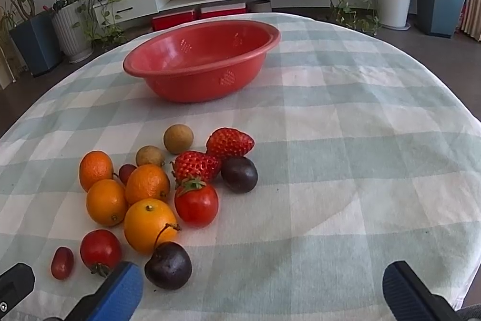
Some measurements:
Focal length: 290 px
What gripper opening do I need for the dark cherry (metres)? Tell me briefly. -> Roughly 0.027 metres.
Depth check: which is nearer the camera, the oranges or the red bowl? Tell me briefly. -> The oranges, I think.
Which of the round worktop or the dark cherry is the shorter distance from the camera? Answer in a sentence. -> The dark cherry is nearer.
